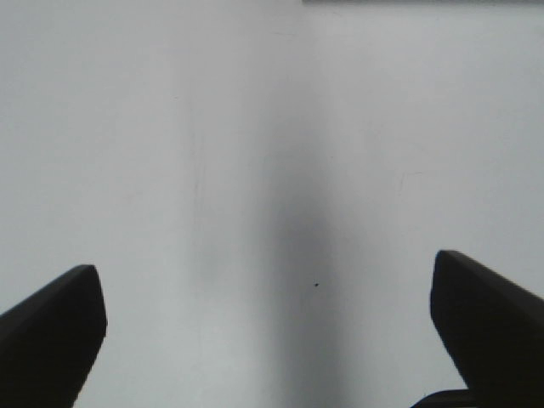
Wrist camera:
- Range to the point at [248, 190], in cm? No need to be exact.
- 35 cm.
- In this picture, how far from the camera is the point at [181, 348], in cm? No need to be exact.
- 33 cm.
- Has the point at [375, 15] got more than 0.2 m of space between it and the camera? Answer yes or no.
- Yes.
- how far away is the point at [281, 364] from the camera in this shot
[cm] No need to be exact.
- 33 cm.
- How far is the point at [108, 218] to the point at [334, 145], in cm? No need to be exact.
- 20 cm.
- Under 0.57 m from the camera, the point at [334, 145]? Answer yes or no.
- Yes.
